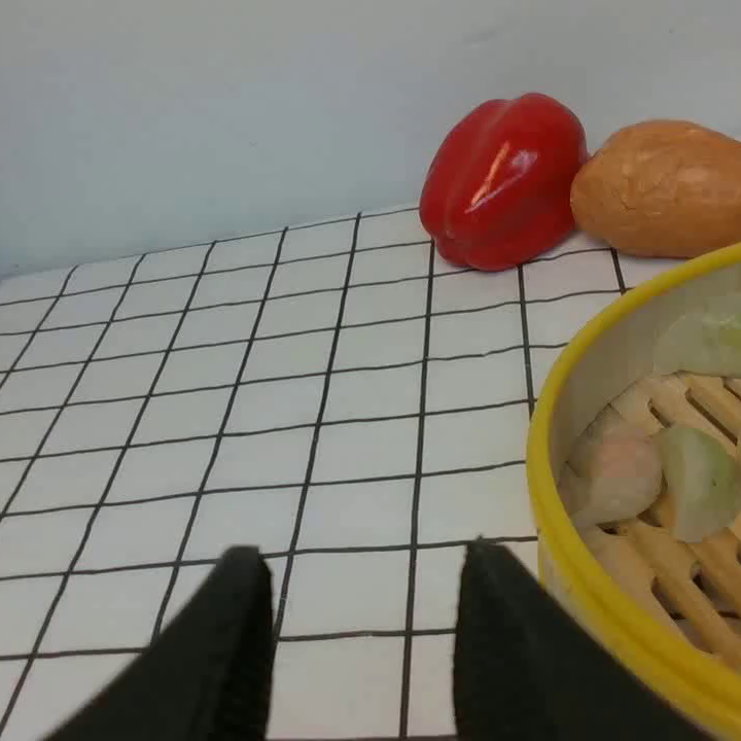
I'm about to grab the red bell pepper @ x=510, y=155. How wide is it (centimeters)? approximately 7.1 cm
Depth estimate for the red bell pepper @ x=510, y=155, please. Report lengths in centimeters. approximately 45.5 cm
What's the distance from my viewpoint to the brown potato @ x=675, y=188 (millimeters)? approximately 420 mm
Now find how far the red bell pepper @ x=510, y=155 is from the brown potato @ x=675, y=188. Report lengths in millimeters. approximately 80 mm
